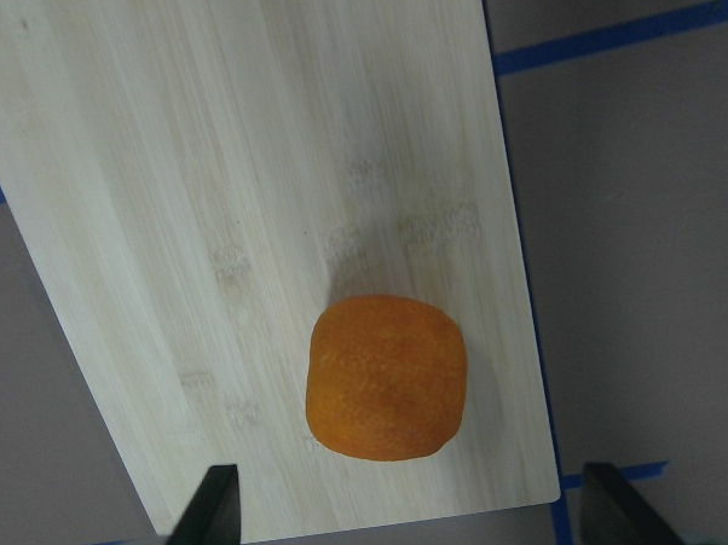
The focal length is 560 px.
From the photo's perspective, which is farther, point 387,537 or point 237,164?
point 387,537

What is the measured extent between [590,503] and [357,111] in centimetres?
18.1

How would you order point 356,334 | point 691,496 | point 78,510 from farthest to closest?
point 78,510, point 691,496, point 356,334

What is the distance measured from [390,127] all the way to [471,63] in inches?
1.72

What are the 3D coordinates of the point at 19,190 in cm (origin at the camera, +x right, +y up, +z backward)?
(-16.9, 4.0, -27.4)

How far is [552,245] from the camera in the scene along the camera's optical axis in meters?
0.274

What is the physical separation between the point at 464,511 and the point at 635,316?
0.144m

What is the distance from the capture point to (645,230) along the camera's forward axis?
269mm

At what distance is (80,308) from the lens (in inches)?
11.55

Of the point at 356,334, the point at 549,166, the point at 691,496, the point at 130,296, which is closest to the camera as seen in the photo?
the point at 356,334

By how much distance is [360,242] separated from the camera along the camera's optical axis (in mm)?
270

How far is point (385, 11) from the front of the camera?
0.238m

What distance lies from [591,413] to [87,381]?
27.7 centimetres

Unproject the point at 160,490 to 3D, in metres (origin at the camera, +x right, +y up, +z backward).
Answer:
(-0.121, -0.129, -0.330)

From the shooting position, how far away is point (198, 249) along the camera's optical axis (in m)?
0.277

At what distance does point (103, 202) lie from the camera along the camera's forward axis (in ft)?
0.895

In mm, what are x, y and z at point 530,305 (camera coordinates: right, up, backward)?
(84, -17, -284)

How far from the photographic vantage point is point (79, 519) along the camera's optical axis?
1.159 feet

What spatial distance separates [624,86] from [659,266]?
0.088m

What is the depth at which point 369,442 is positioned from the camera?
226 mm

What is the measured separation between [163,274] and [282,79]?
11.4 centimetres

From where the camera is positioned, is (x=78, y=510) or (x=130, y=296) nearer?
(x=130, y=296)
